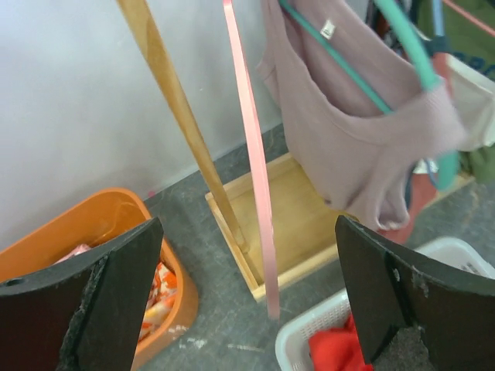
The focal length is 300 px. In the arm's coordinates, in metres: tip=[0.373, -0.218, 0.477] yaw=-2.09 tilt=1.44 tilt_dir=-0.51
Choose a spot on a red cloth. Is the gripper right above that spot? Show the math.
Red cloth: at (334, 347)
Going straight down, the gripper lands at: (282, 325)
Offset right in the picture ≈ 0.077 m
Offset up in the picture ≈ -0.028 m
Picture right, in the arm's axes = (cos(yaw), sin(yaw)) = (cos(-2.09), sin(-2.09)) = (-0.496, -0.868)
Picture up, in the arm's axes = (-sin(yaw), cos(yaw)) = (0.868, -0.496)
Move = offset right · picture right + offset up · picture up = 0.077 · (-0.496, -0.868) + (-0.028) · (0.868, -0.496) = (-0.062, -0.053) m
Target = tip + move = (0.373, -0.218) + (-0.062, -0.053) = (0.311, -0.271) m
Distance to move = √((-0.062)² + (-0.053)²) = 0.082 m
Lined up (within 0.02 m)? 0.082 ≥ 0.02, so no
